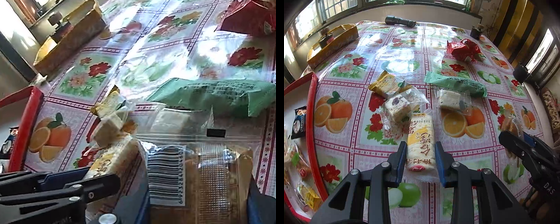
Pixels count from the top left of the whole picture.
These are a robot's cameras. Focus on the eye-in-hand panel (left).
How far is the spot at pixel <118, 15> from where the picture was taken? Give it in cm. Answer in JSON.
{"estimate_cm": 49.9}

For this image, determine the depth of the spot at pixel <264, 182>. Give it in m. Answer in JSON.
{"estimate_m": 0.143}

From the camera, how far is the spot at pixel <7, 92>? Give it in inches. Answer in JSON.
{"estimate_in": 81.2}

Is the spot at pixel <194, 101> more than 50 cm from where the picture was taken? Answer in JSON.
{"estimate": false}

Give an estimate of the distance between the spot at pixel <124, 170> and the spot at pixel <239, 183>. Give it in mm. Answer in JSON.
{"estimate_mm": 137}

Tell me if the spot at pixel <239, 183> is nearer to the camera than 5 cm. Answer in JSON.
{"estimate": false}

